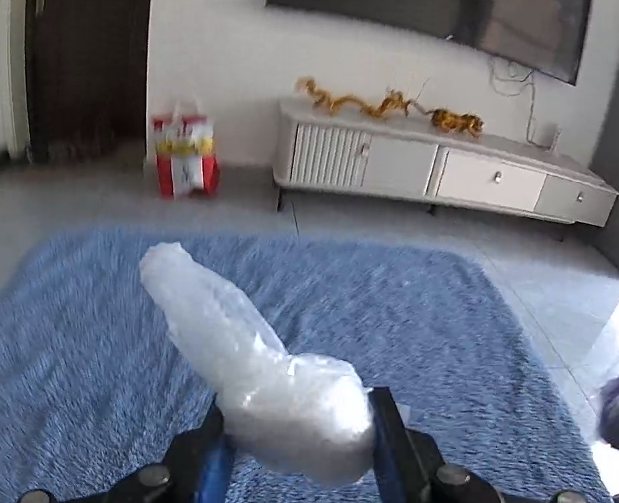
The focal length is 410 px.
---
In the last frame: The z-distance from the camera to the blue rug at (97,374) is 30 cm.
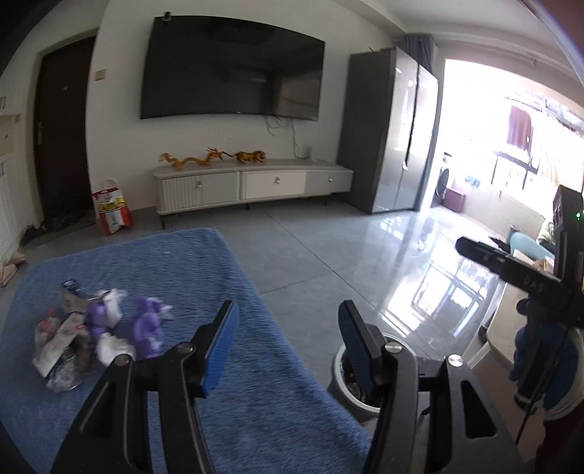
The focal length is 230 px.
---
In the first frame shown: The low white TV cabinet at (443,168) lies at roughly 163 cm from the camera.
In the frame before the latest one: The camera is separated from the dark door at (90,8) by 183 cm.
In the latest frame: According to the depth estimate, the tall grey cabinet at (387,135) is 168 cm from the camera.
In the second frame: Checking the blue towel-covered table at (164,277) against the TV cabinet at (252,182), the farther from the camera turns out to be the TV cabinet.
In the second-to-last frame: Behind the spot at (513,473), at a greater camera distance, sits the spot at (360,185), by 137 cm.
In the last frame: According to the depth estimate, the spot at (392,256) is 145 cm from the camera.
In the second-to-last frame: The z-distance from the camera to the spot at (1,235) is 128 cm.
